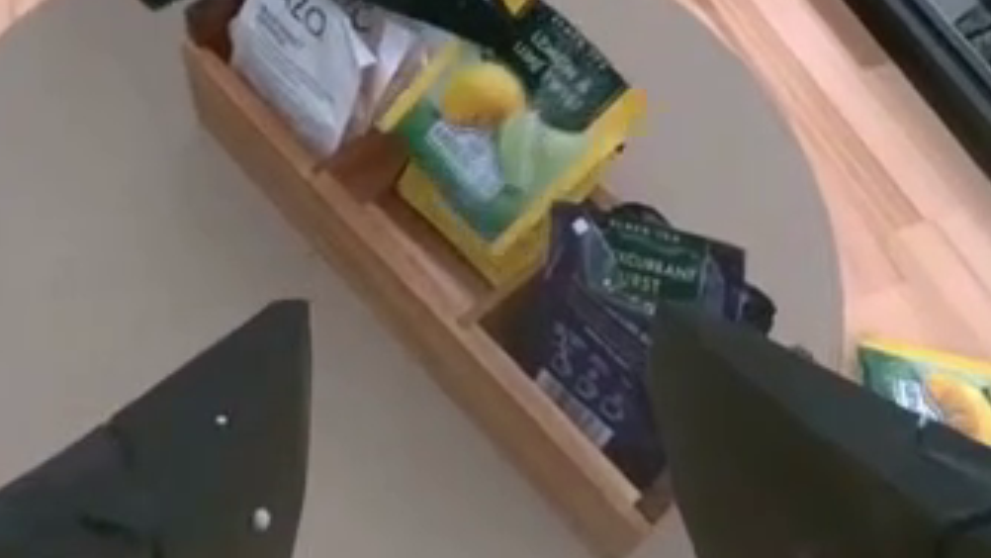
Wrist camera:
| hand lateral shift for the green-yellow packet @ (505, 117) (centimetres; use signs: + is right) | +2 |
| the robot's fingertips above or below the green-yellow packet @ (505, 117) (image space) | below |
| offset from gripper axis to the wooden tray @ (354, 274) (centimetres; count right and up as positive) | (-3, -10) |
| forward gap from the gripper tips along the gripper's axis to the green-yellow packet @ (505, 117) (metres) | 0.22 |
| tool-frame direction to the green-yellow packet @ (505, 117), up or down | down |
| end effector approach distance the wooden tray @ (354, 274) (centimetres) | 23 |
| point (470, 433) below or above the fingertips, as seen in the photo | below |
